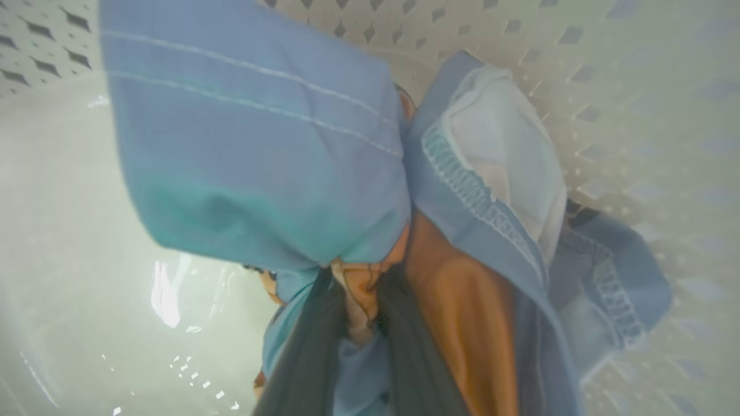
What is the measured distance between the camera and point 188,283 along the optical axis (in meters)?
0.15

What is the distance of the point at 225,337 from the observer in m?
0.15

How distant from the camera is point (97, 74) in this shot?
0.358 feet

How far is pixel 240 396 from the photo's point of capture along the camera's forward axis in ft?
0.52

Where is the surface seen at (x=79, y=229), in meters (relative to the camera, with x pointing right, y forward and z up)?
(-0.139, 0.132, -0.014)

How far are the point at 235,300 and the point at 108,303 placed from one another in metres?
0.06

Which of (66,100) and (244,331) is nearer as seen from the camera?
(66,100)

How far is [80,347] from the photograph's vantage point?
13.9 centimetres

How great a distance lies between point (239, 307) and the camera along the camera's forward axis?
155 millimetres

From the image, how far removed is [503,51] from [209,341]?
0.758 ft

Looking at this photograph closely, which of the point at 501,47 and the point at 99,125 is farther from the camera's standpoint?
the point at 501,47

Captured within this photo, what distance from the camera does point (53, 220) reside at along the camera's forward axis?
0.13 m

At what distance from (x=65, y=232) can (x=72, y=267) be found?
0.058 ft

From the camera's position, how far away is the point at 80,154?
126 mm

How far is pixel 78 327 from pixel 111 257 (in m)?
0.04

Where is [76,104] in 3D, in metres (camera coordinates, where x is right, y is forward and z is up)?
(-0.126, 0.117, 0.042)

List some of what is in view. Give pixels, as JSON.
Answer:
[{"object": "basket", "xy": [636, 86]}, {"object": "clothes", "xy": [261, 144]}]
